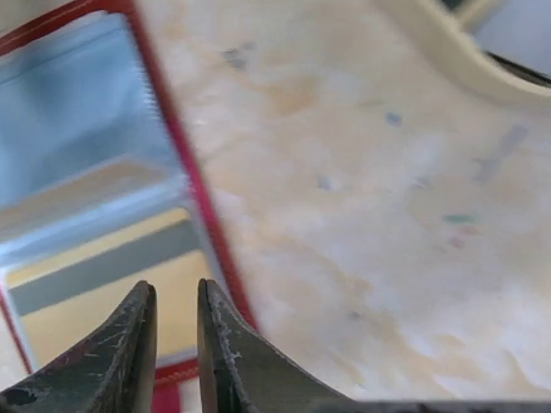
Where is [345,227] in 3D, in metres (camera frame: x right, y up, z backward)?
(0.026, -0.008, -0.215)

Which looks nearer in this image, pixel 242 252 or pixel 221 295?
pixel 221 295

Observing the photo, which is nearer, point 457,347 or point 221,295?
point 221,295

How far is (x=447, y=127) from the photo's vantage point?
20.8 cm

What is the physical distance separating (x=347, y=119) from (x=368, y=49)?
0.086 feet

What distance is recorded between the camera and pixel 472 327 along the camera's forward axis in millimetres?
217

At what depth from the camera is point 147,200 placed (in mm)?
211

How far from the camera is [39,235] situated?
214 millimetres

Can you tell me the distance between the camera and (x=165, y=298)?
8.47 inches

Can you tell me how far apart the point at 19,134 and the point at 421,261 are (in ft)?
0.540

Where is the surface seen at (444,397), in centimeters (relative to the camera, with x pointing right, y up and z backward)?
(6.4, -7.4, -22.0)

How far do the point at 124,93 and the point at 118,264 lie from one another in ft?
0.222

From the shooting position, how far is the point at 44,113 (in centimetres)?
20.4

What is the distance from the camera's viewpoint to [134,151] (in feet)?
0.675

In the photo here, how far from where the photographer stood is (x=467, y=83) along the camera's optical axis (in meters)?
0.197

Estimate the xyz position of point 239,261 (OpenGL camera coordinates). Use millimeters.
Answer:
(-15, -22, -218)

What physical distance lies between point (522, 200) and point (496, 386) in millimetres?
71

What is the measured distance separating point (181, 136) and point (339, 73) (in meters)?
0.064

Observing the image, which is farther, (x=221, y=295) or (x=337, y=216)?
(x=337, y=216)

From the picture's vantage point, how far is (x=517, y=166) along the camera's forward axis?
0.209 metres

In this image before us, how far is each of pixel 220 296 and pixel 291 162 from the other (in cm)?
9.6
